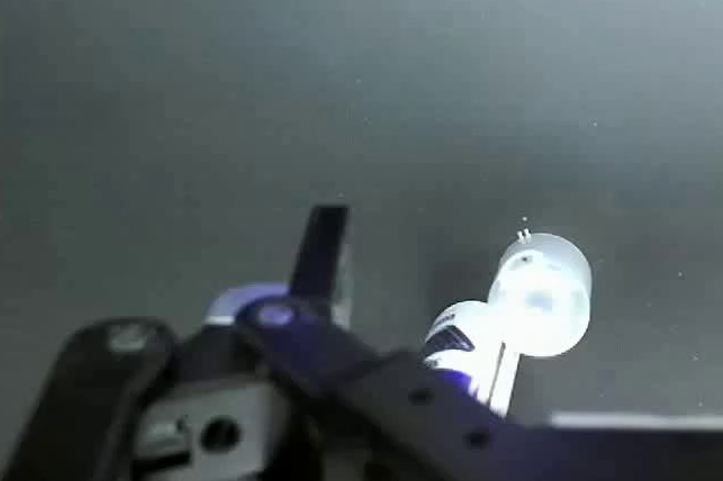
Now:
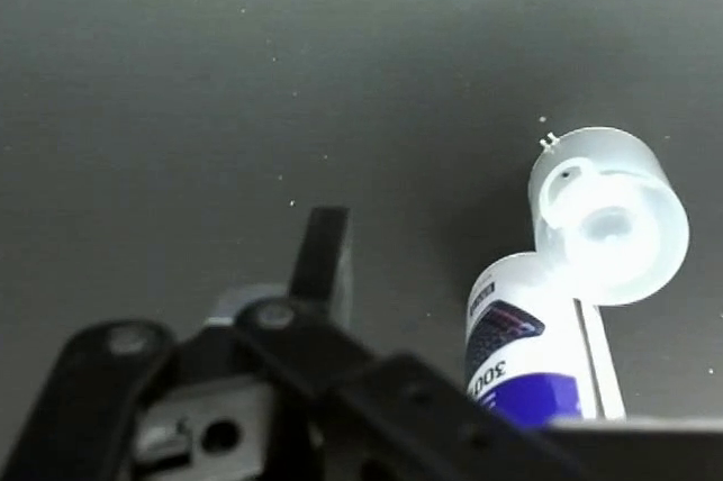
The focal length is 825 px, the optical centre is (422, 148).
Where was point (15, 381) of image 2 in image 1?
[110, 267]
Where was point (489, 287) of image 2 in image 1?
[450, 316]
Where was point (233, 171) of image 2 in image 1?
[312, 179]
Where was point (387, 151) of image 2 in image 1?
[416, 203]
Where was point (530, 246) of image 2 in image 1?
[484, 299]
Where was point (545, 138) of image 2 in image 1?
[522, 231]
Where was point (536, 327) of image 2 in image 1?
[469, 347]
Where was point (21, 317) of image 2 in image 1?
[133, 225]
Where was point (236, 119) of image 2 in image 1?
[327, 147]
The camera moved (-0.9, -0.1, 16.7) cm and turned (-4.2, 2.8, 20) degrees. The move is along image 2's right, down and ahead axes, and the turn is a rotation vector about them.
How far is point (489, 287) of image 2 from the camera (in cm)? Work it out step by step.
Match in image 1: (450, 316)
Lens distortion: small
Corrected for the turn = (450, 316) rotated by (4.2, -2.8, -20) degrees = (455, 242)
Parallax in y = 242 − 287 = -45 px
Pixels from centre = 242 − 148 = 94 px
Depth = (focal length × move down − pixels from centre × move ahead) / parallax = (825 × (-0.1) − 94 × 16.7) / (-45) = (-82.5 − 1569.8) / (-45) = -1652.3 / (-45) = 36.7 cm
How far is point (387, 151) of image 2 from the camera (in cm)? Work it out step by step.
Match in image 1: (416, 203)
Lens distortion: small
Corrected for the turn = (416, 203) rotated by (4.2, -2.8, -20) degrees = (385, 149)
Parallax in x = 385 − 387 = -2 px, too small to triangulate
Depth by eye ≈ 37.2 cm
